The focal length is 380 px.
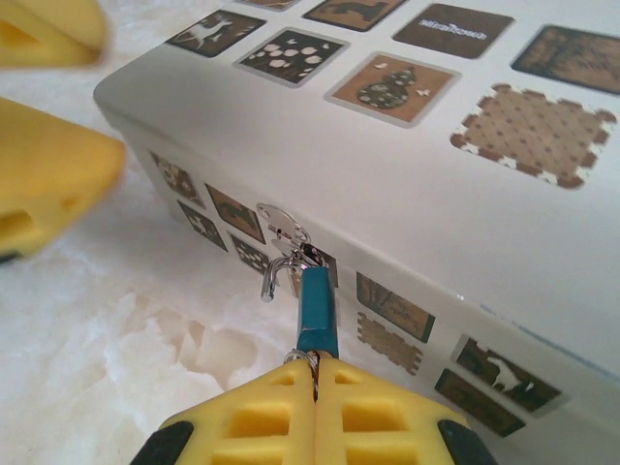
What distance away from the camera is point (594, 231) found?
0.312ft

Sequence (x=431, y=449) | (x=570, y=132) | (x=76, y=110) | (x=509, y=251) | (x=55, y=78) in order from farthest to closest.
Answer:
(x=55, y=78) > (x=76, y=110) > (x=570, y=132) > (x=509, y=251) > (x=431, y=449)

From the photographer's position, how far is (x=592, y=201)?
0.330ft

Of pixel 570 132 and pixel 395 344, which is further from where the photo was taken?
pixel 395 344

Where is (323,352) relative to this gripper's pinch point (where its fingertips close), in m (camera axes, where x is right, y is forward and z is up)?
(0.003, 0.000, 0.007)

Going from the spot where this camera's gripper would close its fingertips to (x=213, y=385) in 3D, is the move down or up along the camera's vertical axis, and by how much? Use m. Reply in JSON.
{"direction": "down", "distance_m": 0.030}

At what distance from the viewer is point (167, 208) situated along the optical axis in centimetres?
23.7

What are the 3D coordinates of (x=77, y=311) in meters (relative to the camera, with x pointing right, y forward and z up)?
(-0.122, 0.199, -0.039)

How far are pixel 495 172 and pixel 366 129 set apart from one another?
0.043 meters

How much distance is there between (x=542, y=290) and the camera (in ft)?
0.287

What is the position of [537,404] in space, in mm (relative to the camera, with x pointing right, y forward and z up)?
(62, 103, -46)

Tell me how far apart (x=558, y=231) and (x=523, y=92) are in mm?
60

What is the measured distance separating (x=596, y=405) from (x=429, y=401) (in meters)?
0.046

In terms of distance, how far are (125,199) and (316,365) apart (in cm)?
20.8

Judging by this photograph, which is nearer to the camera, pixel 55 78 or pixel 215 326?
pixel 215 326

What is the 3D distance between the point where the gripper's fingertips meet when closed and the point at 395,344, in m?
0.058

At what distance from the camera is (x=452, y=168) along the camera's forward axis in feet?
0.373

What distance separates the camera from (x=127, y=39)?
1.287 feet

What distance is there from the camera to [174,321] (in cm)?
18.9

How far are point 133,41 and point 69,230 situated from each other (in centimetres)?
25.1

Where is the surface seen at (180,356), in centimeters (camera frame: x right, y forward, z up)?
(-6.1, 17.7, -5.6)

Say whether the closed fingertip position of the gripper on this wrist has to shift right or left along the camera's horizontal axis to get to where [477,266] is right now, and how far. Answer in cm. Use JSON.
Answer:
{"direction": "right", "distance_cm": 4.1}

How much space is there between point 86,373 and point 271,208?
0.427 feet

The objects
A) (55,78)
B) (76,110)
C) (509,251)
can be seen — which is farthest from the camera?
(55,78)

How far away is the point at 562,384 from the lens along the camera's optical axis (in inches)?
3.49

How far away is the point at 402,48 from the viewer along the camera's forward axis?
0.156 m
